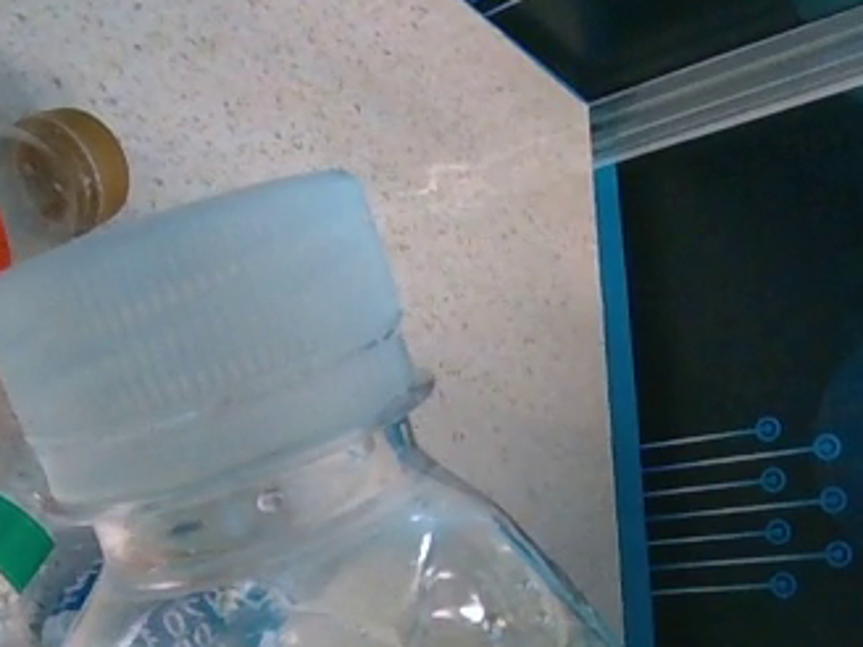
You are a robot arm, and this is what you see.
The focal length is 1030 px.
Is the breadth of the white cap at 188,345 smaller than 45 millimetres? Yes or no?

Yes

Measure the white cap at 188,345 for me, longest side. Answer in millimeters.

Roughly 36 millimetres.

what depth is the tan cap at 88,156 at
Answer in millimeters.

About 328 millimetres from the camera.

